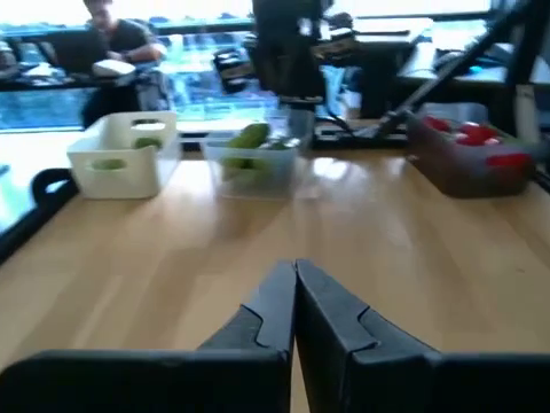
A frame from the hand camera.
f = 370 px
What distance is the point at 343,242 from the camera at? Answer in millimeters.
449mm
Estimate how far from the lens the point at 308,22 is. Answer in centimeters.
45cm
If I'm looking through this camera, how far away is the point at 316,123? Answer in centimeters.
73cm
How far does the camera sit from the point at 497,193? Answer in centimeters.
53cm
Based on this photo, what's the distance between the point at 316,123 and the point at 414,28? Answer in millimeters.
524mm
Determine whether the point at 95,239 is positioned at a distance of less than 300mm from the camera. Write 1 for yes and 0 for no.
0
